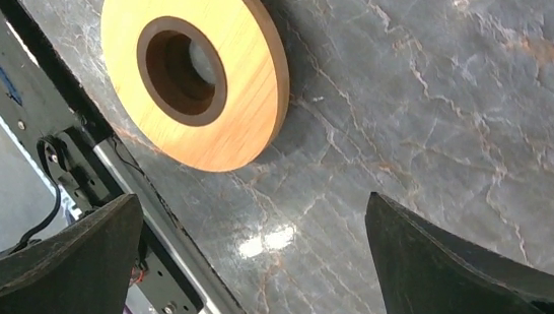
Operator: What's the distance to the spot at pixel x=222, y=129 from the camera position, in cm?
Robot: Looks like 23.5cm.
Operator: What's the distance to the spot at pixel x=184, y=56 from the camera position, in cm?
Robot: Looks like 25.4cm.
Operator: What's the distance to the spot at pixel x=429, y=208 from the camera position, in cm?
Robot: Looks like 22.5cm.
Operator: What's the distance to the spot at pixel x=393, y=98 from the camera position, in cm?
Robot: Looks like 20.6cm.
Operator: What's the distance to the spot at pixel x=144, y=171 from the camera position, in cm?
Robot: Looks like 34.1cm.
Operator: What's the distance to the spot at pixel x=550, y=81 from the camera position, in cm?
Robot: Looks like 17.0cm.
